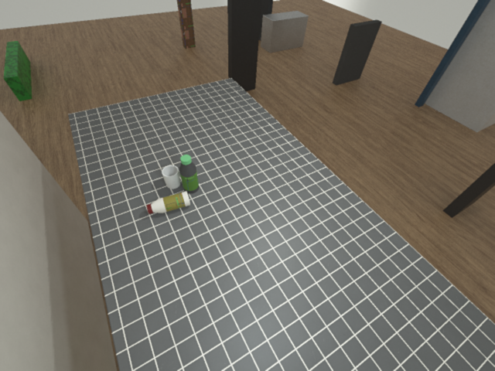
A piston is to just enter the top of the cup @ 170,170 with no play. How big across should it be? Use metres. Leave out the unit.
0.05

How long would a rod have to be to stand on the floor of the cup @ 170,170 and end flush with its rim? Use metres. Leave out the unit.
0.06

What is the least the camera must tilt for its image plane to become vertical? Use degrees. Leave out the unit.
49

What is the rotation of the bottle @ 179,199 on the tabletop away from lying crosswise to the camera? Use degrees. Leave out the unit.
23

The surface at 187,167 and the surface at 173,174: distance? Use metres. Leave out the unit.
0.12

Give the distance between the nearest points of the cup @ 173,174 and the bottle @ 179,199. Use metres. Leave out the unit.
0.05

